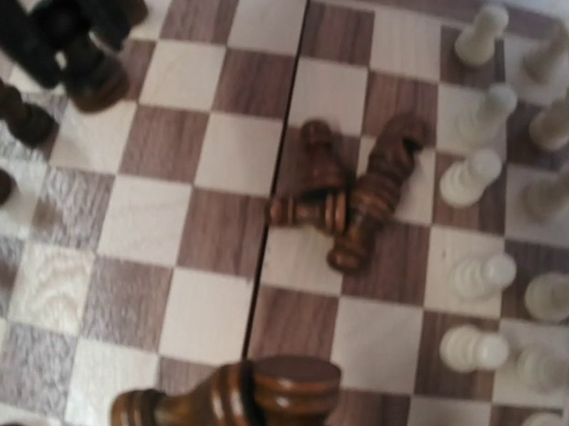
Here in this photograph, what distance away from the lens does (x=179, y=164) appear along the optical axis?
0.561 ft

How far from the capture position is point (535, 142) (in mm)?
176

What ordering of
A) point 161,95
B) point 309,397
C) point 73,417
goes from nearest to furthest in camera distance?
point 309,397 → point 73,417 → point 161,95

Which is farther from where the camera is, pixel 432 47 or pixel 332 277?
pixel 432 47

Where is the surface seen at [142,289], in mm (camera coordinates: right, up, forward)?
(-49, -27, 159)

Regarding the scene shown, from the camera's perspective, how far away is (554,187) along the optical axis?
0.154 metres

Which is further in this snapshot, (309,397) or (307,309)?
(307,309)

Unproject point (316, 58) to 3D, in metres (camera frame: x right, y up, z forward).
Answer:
(0.013, 0.063, 0.184)

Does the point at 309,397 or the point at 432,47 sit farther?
the point at 432,47

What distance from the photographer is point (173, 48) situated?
0.607ft

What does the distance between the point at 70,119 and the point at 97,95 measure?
0.090 metres

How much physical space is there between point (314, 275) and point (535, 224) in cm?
8.8

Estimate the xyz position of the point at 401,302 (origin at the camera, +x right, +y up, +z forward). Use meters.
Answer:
(0.041, -0.031, 0.159)

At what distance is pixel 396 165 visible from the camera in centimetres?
15.7

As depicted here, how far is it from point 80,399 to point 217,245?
7.3 cm

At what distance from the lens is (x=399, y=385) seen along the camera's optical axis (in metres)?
0.152

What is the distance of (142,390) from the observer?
0.304 feet

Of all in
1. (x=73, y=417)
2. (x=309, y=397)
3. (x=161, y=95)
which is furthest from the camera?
(x=161, y=95)

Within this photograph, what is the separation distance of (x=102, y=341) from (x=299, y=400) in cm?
10.1

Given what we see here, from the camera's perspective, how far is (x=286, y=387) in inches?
3.10

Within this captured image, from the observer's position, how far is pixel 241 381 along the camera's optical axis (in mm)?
84

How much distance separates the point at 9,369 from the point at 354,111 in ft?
0.528

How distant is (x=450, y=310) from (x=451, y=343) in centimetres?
1.4
